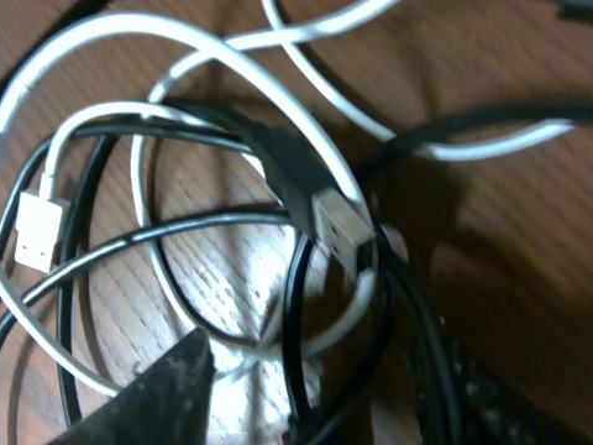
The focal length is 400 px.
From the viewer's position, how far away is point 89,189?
131mm

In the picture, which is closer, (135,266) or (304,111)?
(304,111)

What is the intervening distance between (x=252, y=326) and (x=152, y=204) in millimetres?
48

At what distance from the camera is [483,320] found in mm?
92

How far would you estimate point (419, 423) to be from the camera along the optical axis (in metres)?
0.092

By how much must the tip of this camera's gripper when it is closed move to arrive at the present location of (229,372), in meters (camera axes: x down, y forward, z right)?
(0.009, 0.020, -0.021)

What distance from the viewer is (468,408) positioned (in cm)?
6.7

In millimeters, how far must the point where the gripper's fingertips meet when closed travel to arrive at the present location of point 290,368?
4

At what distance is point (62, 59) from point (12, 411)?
0.417 ft

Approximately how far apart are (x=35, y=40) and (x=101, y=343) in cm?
10.6

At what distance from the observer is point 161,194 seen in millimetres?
122

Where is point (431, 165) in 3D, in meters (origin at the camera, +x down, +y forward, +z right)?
(-0.014, 0.095, 0.032)

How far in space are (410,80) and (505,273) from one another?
5.0 centimetres

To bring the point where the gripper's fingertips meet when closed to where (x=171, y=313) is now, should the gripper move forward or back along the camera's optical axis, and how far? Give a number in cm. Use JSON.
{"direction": "forward", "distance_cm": 2.7}

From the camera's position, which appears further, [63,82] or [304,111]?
[63,82]

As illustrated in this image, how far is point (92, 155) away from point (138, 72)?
3.0cm

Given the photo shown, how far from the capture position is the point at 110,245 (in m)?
0.124

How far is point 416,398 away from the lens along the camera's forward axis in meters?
0.095

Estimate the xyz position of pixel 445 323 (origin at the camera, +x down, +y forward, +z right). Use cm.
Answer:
(2.4, 9.5, 3.6)

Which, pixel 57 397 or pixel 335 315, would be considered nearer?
pixel 335 315

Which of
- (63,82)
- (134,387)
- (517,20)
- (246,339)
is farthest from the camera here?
(63,82)

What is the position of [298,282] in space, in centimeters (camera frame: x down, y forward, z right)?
(1.4, 9.6, 0.1)

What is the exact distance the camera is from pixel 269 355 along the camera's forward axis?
0.111 metres

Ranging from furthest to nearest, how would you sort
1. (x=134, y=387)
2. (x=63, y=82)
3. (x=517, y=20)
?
(x=63, y=82)
(x=517, y=20)
(x=134, y=387)

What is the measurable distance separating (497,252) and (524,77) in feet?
0.130

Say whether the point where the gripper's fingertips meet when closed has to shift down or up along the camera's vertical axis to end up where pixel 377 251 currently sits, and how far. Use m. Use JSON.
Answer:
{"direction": "up", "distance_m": 0.029}

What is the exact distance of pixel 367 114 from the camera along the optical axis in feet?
0.328
